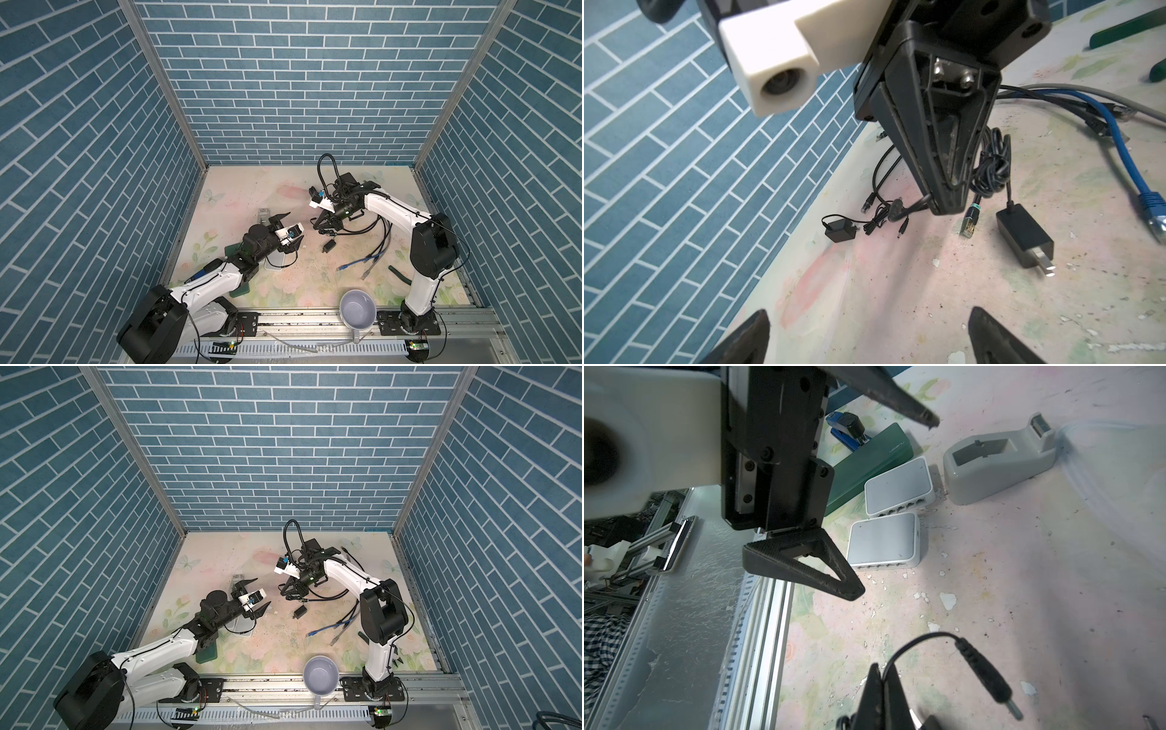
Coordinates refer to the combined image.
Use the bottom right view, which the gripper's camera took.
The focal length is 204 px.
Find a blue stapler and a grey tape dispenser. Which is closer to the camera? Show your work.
Blue stapler: pixel (847, 429), depth ~ 36.5 cm
Grey tape dispenser: pixel (996, 463), depth ~ 23.1 cm
Compare the depths: 23.1 < 36.5
Closer to the camera: grey tape dispenser
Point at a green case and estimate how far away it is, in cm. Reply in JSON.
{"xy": [874, 457], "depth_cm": 34.7}
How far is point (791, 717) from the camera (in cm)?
27.1
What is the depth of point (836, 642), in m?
0.28
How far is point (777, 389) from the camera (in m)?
0.10
